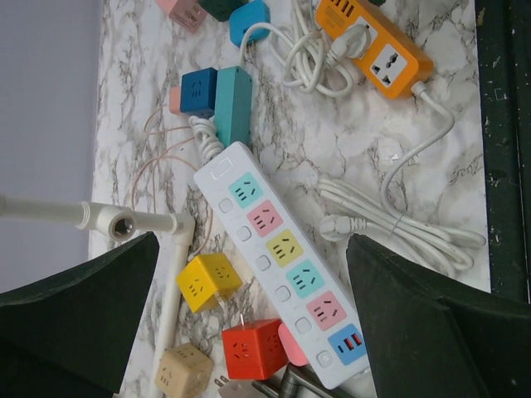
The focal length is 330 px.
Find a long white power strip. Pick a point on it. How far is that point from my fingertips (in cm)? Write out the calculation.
Where the fingertips would meet: pixel (253, 243), depth ≈ 14.9 cm
Long white power strip: pixel (312, 302), depth ≈ 36.5 cm
Forward = object depth - fingertip depth = 36.5 - 14.9 = 21.6 cm
Right of the fingertips ≈ 5.7 cm
Down from the fingertips ≈ 9.3 cm
Straight-line distance = √(forward² + right² + down²) = √(21.6² + 5.7² + 9.3²) = 24.2 cm
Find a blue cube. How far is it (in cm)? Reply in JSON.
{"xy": [197, 86], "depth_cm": 46.9}
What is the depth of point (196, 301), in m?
0.444
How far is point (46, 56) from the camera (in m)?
0.646
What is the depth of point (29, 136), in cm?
61.7
